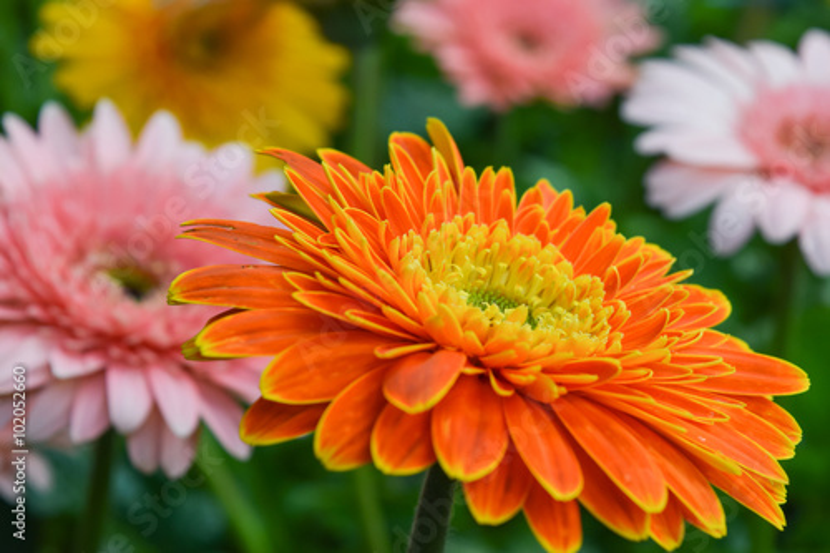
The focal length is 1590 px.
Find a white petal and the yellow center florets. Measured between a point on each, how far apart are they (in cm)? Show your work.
White petal: at (698, 148), depth ≈ 35.7 cm
Yellow center florets: at (508, 288), depth ≈ 27.2 cm
Gap across the image ≈ 5.7 cm
Depth gap = 35.7 − 27.2 = 8.5 cm
Straight-line distance = √(gap across the image² + depth gap²) = √(5.7² + 8.5²) = 10.2 cm
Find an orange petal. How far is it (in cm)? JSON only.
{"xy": [321, 367], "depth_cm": 23.3}
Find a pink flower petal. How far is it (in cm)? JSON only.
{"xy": [686, 188], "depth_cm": 36.1}
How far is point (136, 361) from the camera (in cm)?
29.0
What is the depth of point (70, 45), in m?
0.418
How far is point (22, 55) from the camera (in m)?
0.433
